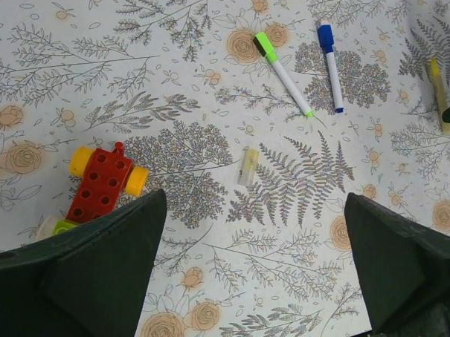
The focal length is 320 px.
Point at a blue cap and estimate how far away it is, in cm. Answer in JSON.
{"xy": [324, 32], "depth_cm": 37.2}
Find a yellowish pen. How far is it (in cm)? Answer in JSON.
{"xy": [436, 75], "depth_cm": 42.2}
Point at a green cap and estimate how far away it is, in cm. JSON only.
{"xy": [261, 39], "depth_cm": 34.5}
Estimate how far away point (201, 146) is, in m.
0.33
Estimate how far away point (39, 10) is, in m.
0.30
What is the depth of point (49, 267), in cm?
6.8
